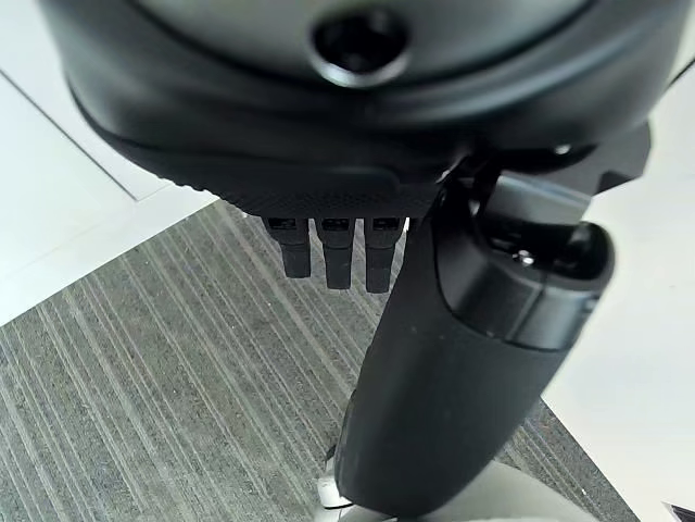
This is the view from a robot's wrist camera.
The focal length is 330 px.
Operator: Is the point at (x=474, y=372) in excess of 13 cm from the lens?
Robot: No.
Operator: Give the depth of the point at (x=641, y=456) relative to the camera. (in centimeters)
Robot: 42.9 cm.
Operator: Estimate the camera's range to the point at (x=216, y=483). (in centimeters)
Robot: 52.0 cm.
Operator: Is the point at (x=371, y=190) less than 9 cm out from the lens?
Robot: Yes.
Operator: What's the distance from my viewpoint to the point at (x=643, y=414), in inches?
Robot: 15.1 in.
